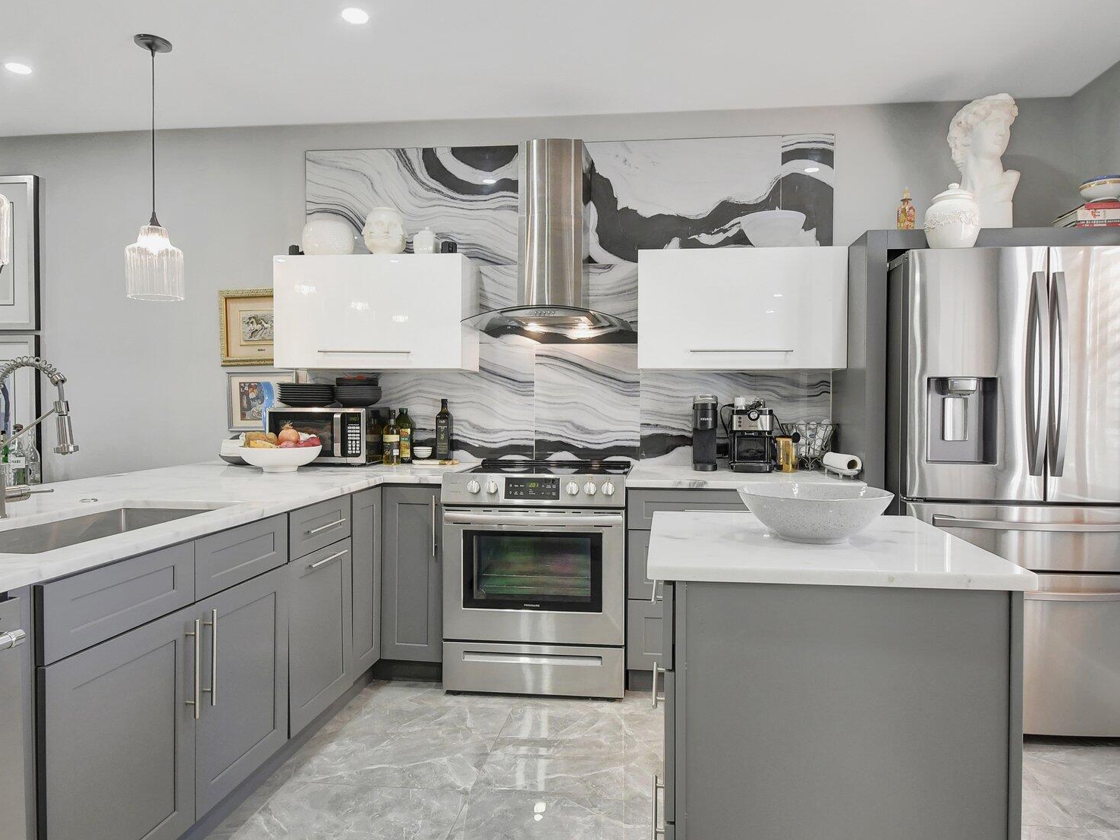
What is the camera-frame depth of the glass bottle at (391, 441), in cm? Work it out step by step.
Opposite edges: (390, 418), (391, 464)
Actual size across the line of sight: about 24.1 cm
Size in the image = sqrt((391 - 390)^2 + (464 - 418)^2) = 46 px
Focal length: about 680 px
Depth = focal length * actual size / size in the image = 680 * 24.1 / 46 = 356.3 cm
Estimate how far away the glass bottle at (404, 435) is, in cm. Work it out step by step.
Opposite edges: (404, 407), (408, 463)
Actual size across the line of sight: about 29.6 cm
Size in the image = sqrt((408 - 404)^2 + (463 - 407)^2) = 56 px
Depth = focal length * actual size / size in the image = 680 * 29.6 / 56 = 359.4 cm
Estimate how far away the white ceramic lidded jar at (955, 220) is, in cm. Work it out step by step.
Opposite edges: (952, 183), (952, 248)
Actual size across the line of sight: about 25.7 cm
Size in the image = 248 - 183 = 65 px
Depth = focal length * actual size / size in the image = 680 * 25.7 / 65 = 268.9 cm
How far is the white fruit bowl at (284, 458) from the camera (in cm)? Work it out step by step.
Opposite edges: (238, 452), (321, 450)
Actual size across the line of sight: about 36.3 cm
Size in the image = sqrt((321 - 238)^2 + (452 - 450)^2) = 83 px
Depth = focal length * actual size / size in the image = 680 * 36.3 / 83 = 297.4 cm
